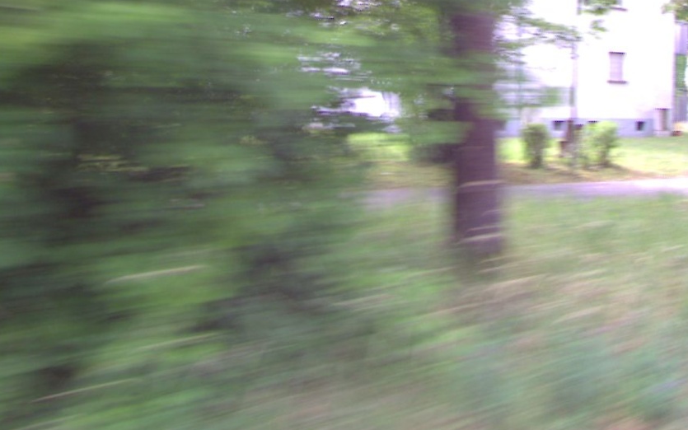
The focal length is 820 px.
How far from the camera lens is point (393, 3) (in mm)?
4594

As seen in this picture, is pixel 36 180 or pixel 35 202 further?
pixel 36 180

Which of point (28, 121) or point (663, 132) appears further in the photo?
point (663, 132)

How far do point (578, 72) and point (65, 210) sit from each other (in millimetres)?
26446

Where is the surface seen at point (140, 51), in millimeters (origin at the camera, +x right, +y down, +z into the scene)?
(-684, -536, 2785)

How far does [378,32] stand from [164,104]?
4.17 ft

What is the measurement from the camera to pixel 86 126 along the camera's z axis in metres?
3.42

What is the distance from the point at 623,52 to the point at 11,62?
2932 centimetres

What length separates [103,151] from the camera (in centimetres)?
350

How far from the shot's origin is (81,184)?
10.9 feet

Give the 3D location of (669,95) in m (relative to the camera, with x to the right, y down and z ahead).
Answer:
(12.61, -4.40, 30.45)

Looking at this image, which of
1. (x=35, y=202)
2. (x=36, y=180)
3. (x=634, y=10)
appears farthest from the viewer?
(x=634, y=10)

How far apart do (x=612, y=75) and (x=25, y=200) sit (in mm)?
28171

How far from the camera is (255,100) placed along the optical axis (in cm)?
307

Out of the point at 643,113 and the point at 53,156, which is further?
the point at 643,113

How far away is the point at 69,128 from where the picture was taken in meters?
3.33

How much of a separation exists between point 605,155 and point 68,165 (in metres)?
15.8

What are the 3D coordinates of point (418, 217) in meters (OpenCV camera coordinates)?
(0.70, 0.02, 7.55)

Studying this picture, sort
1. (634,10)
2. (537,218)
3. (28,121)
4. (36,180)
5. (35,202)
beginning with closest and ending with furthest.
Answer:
1. (28,121)
2. (35,202)
3. (36,180)
4. (537,218)
5. (634,10)

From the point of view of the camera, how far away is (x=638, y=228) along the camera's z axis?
7568 mm

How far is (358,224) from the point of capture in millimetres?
7686

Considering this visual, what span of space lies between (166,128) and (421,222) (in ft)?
14.9

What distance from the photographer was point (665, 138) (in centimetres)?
2679
